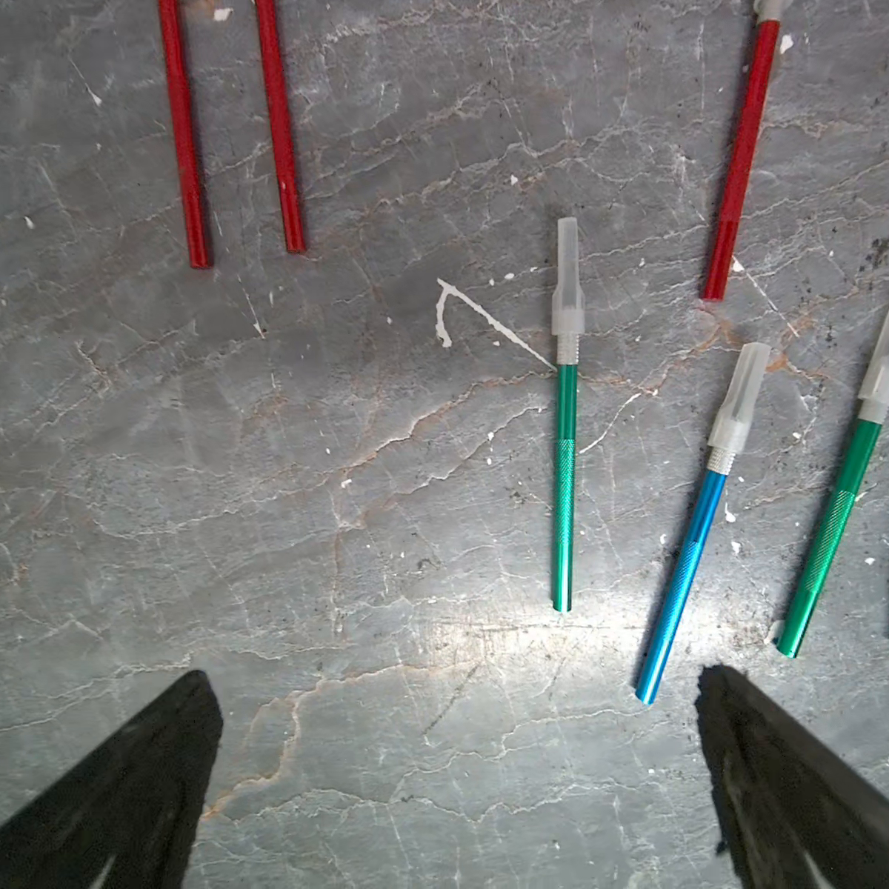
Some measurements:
Q1. Assuming grippers parked at each side edge of the image and the closer one picks things up, will the right gripper pick up the translucent protective cap at pixel 738,405?
A1. yes

Q2. If a curtain were drawn across the photo starting from the right edge, would the red handle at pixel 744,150 be hidden before the centre is?
A2. yes

Q3. In a horizontally flipped, selfie-style version of this photo, is the translucent protective cap at pixel 738,405 on the left or right?
A3. left

Q4. If fog creeps into the image from the bottom edge, which of the translucent protective cap at pixel 738,405 or the red handle is swallowed first?
A4. the translucent protective cap

